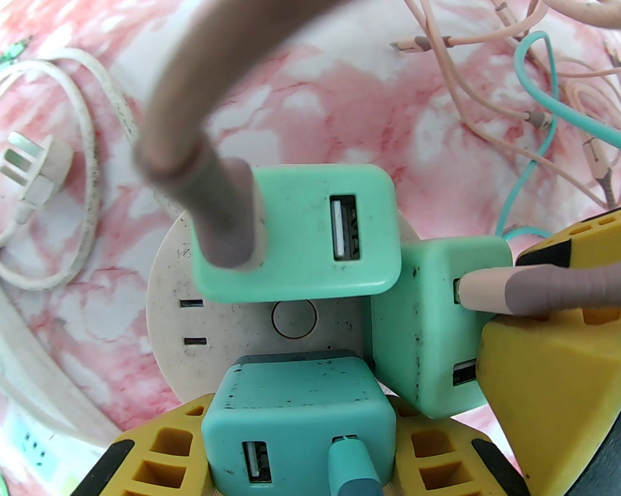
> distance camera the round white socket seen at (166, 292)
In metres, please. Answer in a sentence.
The distance between the lens and the round white socket seen at (166, 292) is 0.091 metres.
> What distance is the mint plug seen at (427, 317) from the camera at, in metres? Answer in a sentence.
The mint plug seen at (427, 317) appears at a camera distance of 0.063 metres.
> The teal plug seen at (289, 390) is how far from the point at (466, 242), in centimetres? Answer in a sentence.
The vector from the point at (466, 242) to the teal plug seen at (289, 390) has a length of 4.9 centimetres.
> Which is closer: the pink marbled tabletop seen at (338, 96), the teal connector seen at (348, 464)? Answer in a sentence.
For the pink marbled tabletop seen at (338, 96) versus the teal connector seen at (348, 464), closer to the camera is the teal connector.
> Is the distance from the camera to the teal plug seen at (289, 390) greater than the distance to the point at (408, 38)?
No.
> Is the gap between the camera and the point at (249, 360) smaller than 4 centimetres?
No.
